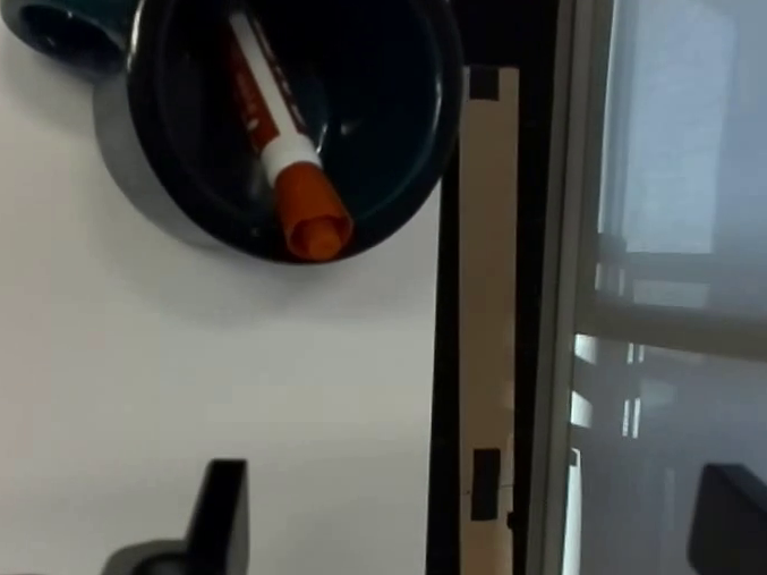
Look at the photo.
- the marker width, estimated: 16 mm
